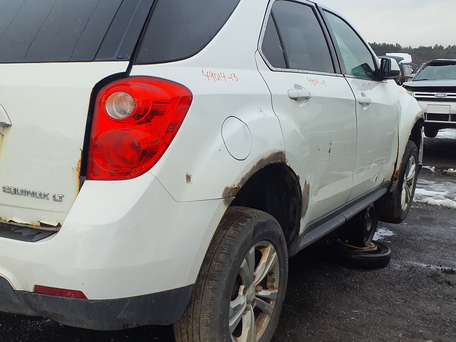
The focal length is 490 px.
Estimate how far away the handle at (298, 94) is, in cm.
217.4
